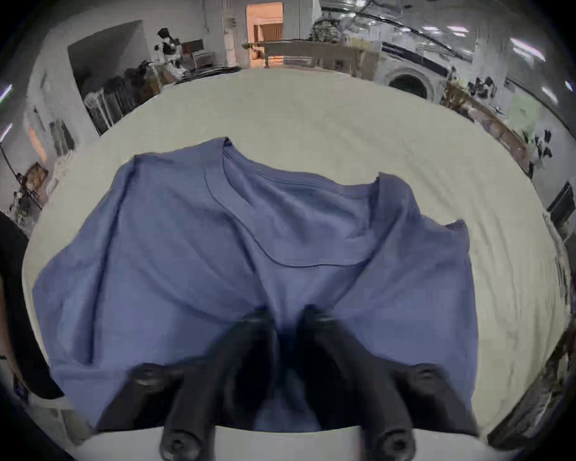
[request] What's the camera's distance to point [277, 79]? Report lengths in cm. Digits only.
[reply] 42.3
[request] What's the camera's distance to point [335, 82]? Report lengths in cm. Digits only.
[reply] 43.7
[request] What's the camera's distance to point [158, 102]? Report lengths in cm. Digits only.
[reply] 38.0
[request] What's the camera's distance to point [243, 87]? Report lengths in cm. Digits only.
[reply] 36.1
[request] What's the camera's distance to point [317, 93]? Report lengths in cm. Digits only.
[reply] 33.5
